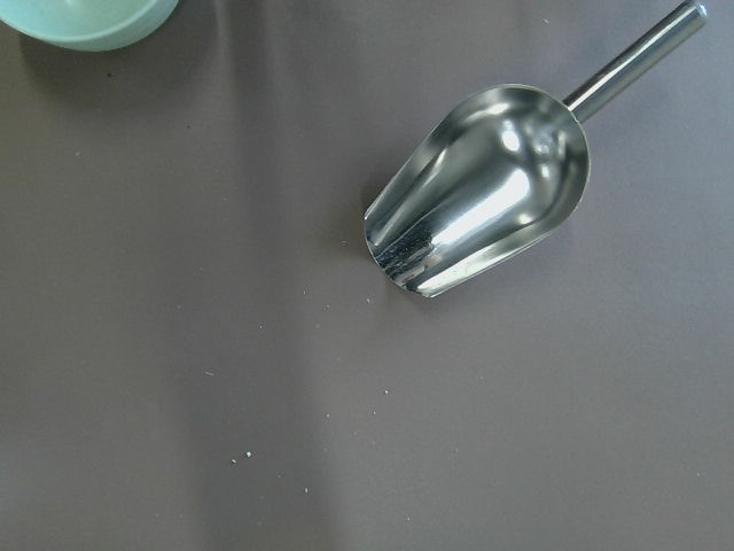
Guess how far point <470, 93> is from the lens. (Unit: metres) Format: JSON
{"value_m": 0.358}
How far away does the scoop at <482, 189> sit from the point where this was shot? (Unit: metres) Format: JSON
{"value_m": 0.333}
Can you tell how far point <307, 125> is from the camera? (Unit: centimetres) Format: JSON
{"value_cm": 35.9}
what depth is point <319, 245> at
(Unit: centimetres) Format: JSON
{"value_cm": 35.9}
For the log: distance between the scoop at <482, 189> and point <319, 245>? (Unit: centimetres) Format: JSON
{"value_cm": 11.3}
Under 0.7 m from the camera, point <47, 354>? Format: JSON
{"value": true}
